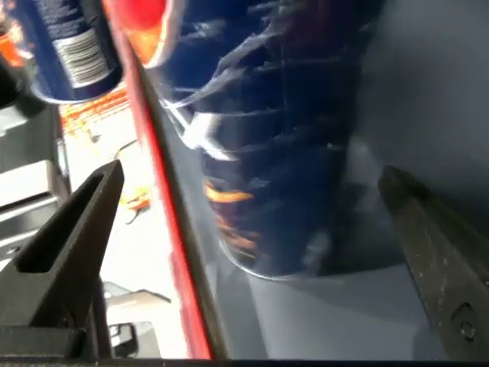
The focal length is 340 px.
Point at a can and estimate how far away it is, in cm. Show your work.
Location: (58, 29)
Opposite edges: (21, 58), (109, 29)
Apparent span = √((109 - 21)² + (58 - 29)²) = 93 px
True span ≈ 5.9 cm
Distance from the camera = focal length · true span / apparent span = 340 · 5.9 / 93 = 21.6 cm
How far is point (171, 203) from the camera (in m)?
0.224
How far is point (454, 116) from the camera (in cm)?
23.2
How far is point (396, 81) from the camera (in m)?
0.259
